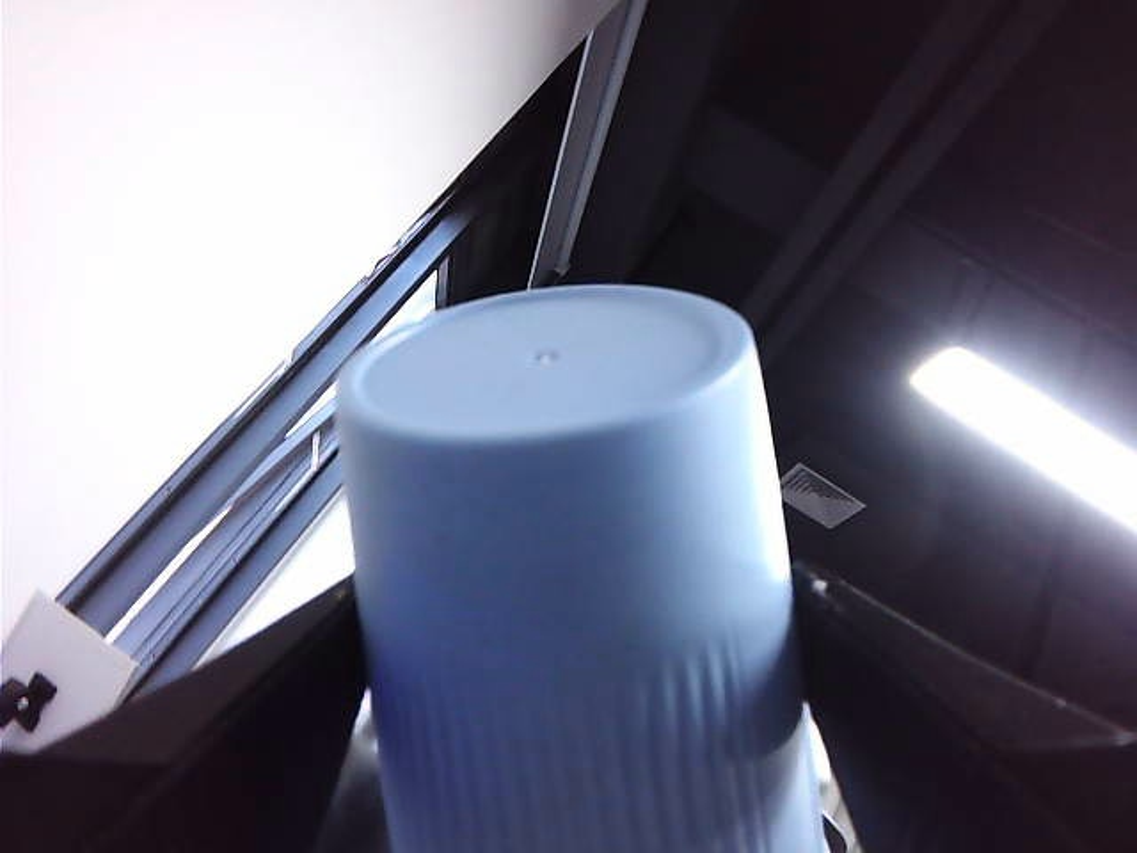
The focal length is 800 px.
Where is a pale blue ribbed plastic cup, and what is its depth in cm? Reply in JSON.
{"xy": [569, 569], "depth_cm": 9.1}
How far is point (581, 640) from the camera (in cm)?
9.3
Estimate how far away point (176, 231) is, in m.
0.98
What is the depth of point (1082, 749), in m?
0.07
